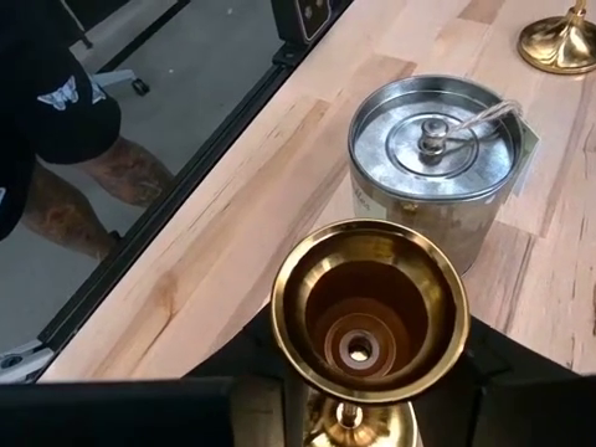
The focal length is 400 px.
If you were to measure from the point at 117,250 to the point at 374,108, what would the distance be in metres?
0.201

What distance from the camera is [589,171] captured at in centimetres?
25.2

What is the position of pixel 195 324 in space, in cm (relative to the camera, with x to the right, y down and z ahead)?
(-6.2, 6.2, 24.8)

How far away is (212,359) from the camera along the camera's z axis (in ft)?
0.209

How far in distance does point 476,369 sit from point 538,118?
28.5cm

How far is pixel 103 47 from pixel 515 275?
223.1cm

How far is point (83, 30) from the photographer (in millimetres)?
2004

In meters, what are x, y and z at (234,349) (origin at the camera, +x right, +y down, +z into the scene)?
(-0.010, 0.021, 0.067)

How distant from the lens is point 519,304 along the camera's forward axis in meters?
0.218

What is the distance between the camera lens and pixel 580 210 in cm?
23.9

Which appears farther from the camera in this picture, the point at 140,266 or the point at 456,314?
the point at 140,266

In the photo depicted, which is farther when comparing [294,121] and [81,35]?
[81,35]

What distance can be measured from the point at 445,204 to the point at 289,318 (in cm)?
10.8

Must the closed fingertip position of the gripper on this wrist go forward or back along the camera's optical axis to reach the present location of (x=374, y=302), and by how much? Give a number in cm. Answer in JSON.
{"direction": "back", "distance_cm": 1.9}

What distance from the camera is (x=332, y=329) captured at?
0.091m

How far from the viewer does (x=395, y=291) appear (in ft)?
0.278

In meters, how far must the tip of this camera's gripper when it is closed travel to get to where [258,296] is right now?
0.149

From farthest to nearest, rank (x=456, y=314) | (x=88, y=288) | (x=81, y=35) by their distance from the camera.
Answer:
(x=81, y=35), (x=88, y=288), (x=456, y=314)

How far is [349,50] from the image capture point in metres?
0.356

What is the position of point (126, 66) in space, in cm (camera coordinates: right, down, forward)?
(-78.5, -71.9, 187.7)

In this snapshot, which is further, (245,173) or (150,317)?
(245,173)

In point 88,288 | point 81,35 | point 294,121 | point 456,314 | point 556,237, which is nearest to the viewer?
point 456,314

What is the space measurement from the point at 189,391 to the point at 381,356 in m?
0.063

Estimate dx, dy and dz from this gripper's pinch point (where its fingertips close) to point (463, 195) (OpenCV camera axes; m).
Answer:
(0.051, -0.030, 0.052)

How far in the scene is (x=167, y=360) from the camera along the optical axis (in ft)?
0.787

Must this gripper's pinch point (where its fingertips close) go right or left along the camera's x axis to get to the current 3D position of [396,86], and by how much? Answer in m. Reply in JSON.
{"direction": "right", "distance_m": 0.031}

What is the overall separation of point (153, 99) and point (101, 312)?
1.634 m
